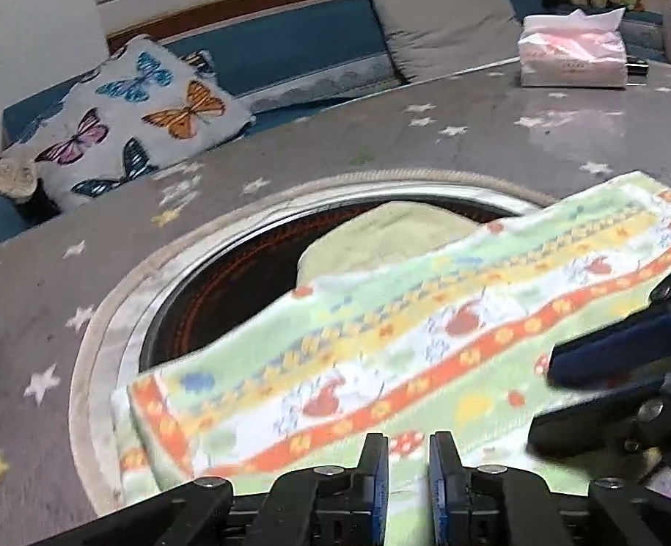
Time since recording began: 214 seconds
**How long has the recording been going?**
214 seconds

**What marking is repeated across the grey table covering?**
It is dotted with small, mostly white stars.

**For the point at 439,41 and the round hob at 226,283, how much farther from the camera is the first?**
61.9 in

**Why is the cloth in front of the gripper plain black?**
It isn't; it's multicoloured and patterned.

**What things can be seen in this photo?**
There are black grippers, a striped patterned cloth, a plain pale cloth, a round dark panel, a grey star-printed table covering, a pink and white tissue pack, and cushions on a blue sofa.

